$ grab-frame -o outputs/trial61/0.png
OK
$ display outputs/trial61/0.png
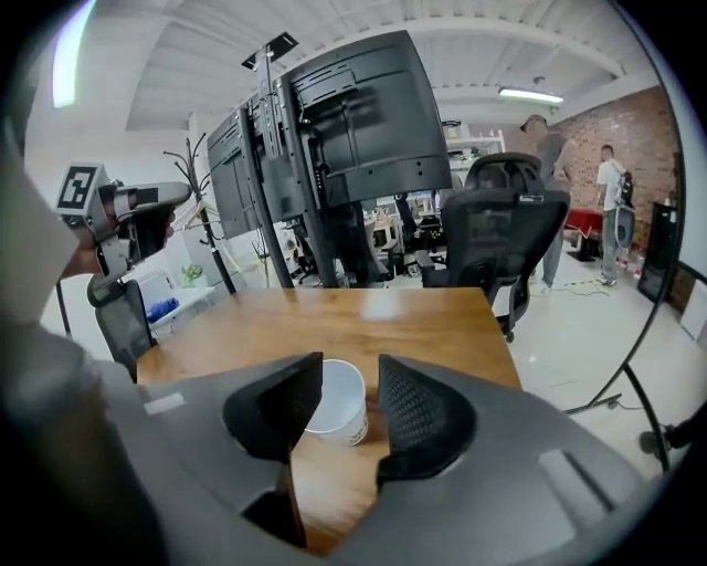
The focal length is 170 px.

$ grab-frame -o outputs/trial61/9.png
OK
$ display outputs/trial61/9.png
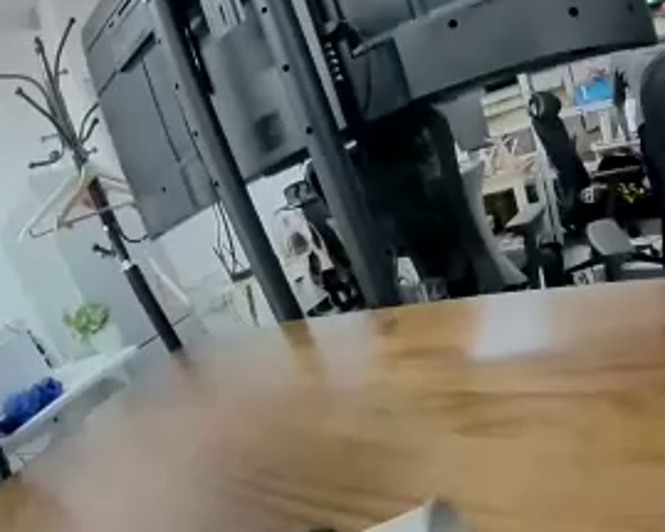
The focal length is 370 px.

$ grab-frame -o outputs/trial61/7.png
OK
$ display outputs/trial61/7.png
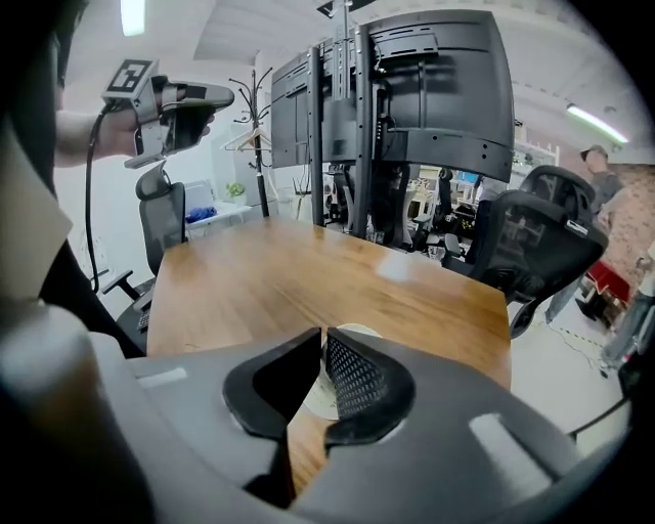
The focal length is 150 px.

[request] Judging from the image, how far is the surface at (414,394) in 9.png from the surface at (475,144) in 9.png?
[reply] Around 223.4 cm
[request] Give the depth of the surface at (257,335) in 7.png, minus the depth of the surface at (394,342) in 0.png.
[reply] -6.8 cm
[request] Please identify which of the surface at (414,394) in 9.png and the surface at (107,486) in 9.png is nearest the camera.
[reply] The surface at (414,394) in 9.png
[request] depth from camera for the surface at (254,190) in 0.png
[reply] Around 49.3 cm
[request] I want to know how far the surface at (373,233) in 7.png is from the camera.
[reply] Around 63.8 cm
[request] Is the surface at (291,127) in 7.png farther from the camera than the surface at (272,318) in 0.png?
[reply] Yes
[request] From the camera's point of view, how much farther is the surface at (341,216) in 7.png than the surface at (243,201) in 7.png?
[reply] Around 164.8 cm
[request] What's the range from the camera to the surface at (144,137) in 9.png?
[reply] Around 87.3 cm
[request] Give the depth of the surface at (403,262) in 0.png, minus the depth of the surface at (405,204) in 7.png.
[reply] 119.0 cm
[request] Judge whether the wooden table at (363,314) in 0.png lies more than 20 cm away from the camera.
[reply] Yes
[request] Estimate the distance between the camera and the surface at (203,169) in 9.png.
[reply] Around 77.4 cm
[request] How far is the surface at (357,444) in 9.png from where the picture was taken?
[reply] Around 24.1 cm
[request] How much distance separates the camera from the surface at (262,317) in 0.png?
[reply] Around 44.6 cm
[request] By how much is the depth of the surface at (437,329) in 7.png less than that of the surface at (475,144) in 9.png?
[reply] 198.9 cm
